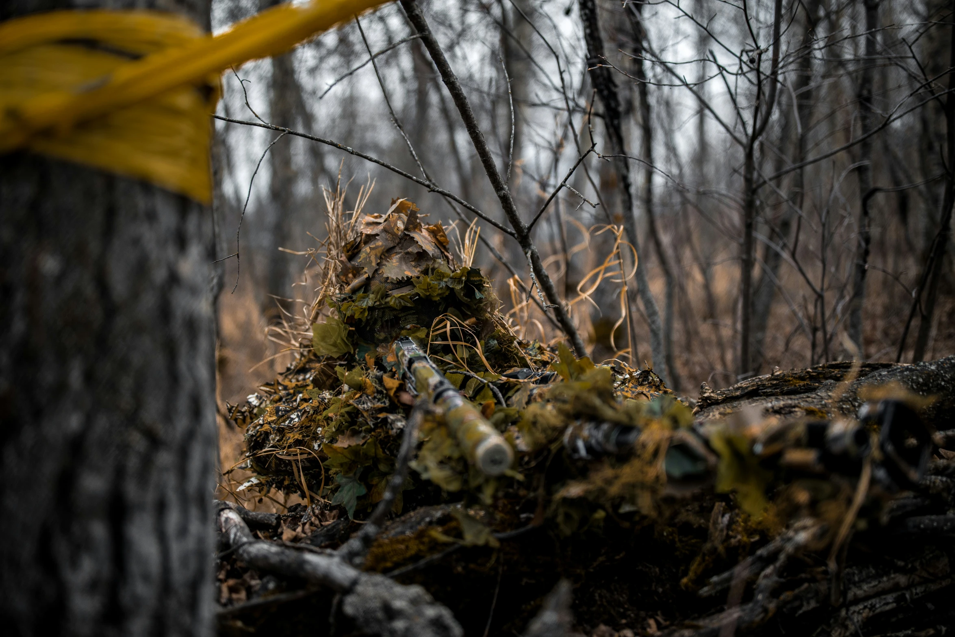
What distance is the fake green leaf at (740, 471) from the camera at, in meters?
0.818 meters

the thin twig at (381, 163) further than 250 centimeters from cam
No

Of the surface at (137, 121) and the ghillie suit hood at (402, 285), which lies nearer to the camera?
The surface at (137, 121)

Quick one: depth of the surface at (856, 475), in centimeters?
79.2 centimeters

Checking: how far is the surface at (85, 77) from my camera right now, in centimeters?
68.9 centimeters

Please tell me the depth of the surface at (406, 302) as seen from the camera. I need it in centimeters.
143.1 centimeters

